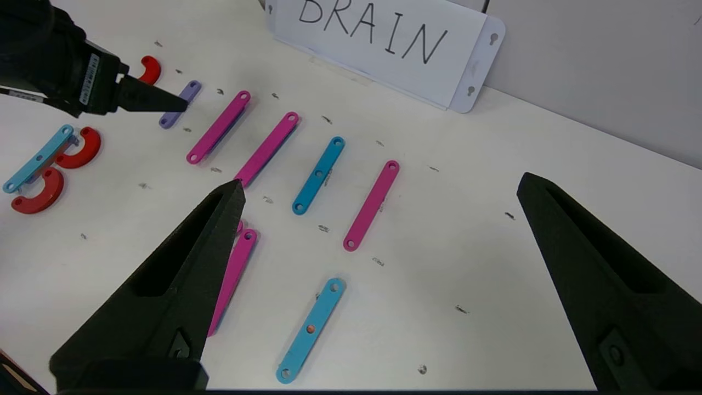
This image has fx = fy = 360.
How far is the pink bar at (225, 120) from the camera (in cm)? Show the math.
Real size ≈ 12.9 cm
Edges: (190, 163), (248, 92)
Size in pixels = sqrt((248 - 190)^2 + (163 - 92)^2) = 92 px
Distance = focal length * real size / size in pixels = 360 * 12.9 / 92 = 50.5 cm
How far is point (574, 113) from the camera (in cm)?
45.6
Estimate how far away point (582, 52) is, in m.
0.388
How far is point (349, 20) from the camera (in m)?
0.487
